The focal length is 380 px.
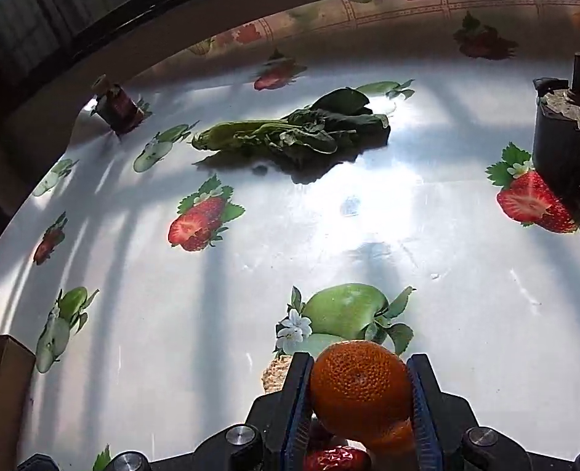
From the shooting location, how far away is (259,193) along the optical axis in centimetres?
30.5

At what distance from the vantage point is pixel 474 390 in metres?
0.15

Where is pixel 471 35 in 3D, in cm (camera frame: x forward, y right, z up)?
(36.8, 20.4, 24.6)

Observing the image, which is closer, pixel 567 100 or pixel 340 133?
pixel 567 100

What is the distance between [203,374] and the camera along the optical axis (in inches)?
8.33

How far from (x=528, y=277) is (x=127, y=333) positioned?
10.64 inches

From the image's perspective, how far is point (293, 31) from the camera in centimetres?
46.5

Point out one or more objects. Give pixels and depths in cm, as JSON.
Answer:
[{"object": "orange mandarin", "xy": [359, 391], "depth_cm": 10.1}, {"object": "small dark jar", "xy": [117, 105], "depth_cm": 54.6}, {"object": "black pot", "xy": [575, 136], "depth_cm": 17.2}, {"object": "round table", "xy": [424, 222], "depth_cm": 22.7}]

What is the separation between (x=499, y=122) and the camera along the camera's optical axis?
0.27m

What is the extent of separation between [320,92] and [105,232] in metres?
0.27

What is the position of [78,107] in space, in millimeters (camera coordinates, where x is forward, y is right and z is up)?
(1374, -924, 551)

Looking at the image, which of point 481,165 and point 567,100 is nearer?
point 567,100

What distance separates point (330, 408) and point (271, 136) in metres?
0.26

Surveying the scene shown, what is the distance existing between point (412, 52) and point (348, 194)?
0.25 meters

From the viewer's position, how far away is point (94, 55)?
1.18 metres

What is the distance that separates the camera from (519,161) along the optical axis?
0.23m

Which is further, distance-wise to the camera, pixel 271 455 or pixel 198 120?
pixel 198 120

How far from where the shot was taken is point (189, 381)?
212mm
